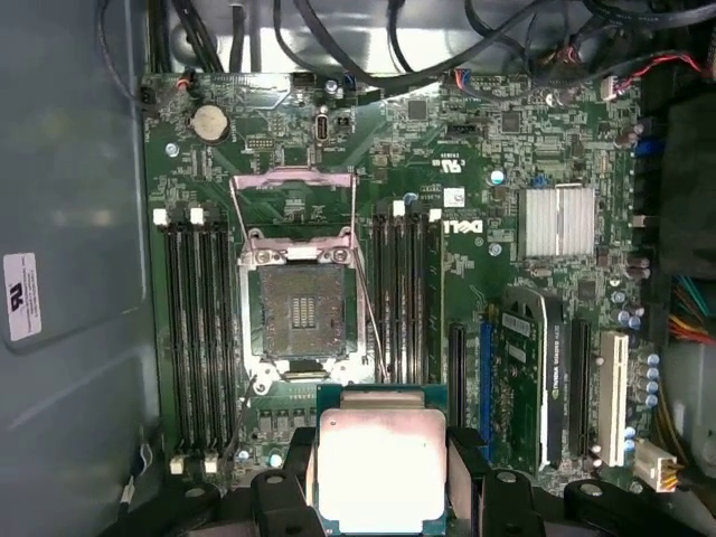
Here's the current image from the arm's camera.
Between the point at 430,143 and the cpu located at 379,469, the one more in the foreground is the cpu located at 379,469.
